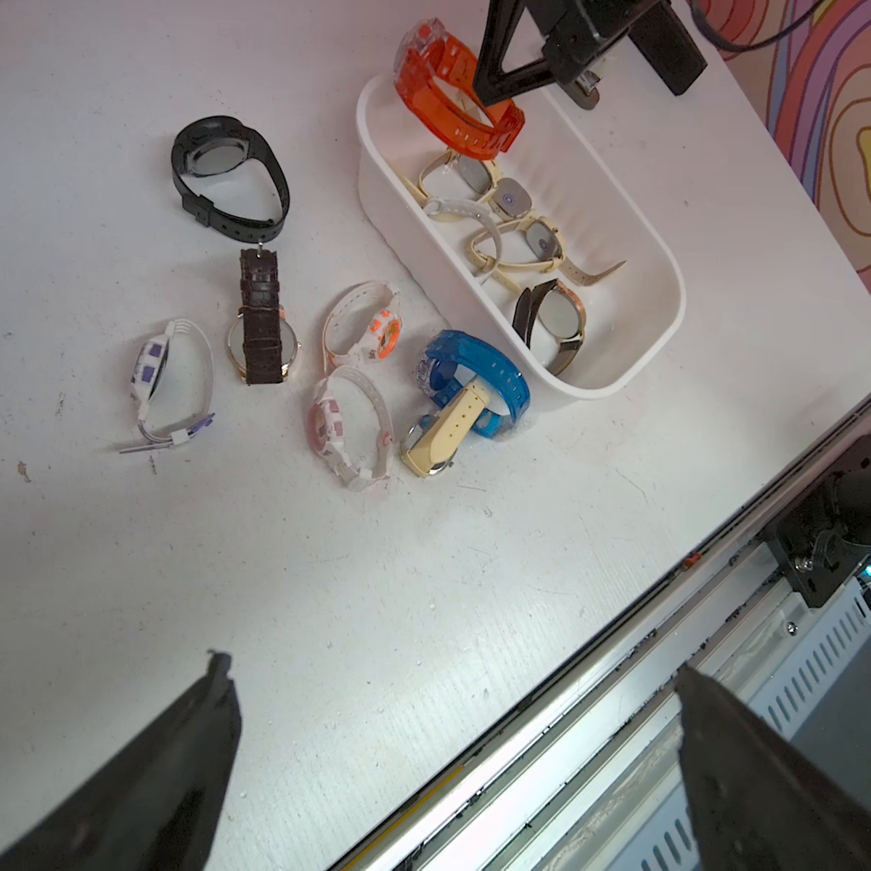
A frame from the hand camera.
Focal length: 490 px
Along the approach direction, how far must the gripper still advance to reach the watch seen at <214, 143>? 26.8 centimeters
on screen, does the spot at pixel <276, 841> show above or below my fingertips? Below
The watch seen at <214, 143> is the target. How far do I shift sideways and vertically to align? Left: 14.1 centimeters, up: 9.9 centimeters
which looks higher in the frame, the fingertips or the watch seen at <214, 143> The watch seen at <214, 143>
